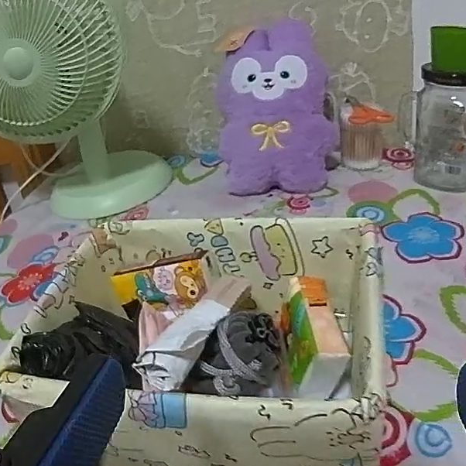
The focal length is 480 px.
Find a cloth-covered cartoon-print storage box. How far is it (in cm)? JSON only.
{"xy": [239, 448], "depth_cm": 20.1}
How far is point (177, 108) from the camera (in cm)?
66.5
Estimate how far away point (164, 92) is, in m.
0.653
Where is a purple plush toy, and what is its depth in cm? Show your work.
Position in the image: (278, 137)
Edge pixels: (219, 109), (323, 104)
Apparent size = √((323 − 219)² + (109 − 104)²) = 104 px
Actual size ≈ 12.5 cm
Depth = focal length × actual size / apparent size = 480 × 12.5 / 104 = 57.7 cm
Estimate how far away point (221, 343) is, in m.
0.254
